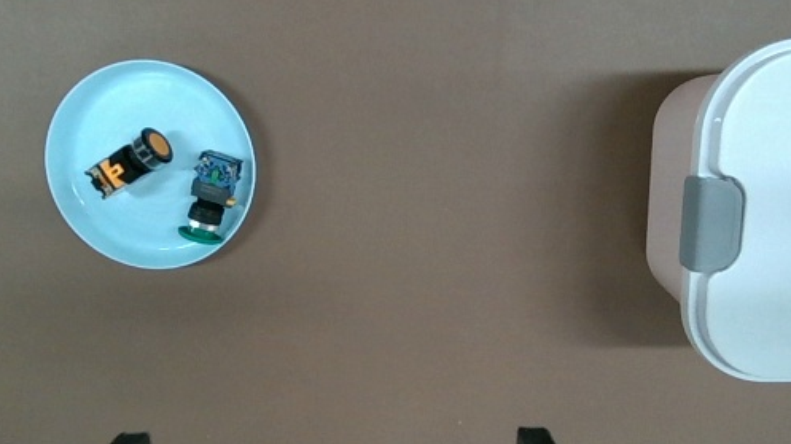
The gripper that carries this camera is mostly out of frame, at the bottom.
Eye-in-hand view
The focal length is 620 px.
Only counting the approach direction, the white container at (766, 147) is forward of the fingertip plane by 244 mm.
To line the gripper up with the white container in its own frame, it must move 82 mm up.
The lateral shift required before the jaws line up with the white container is 264 mm to the right.
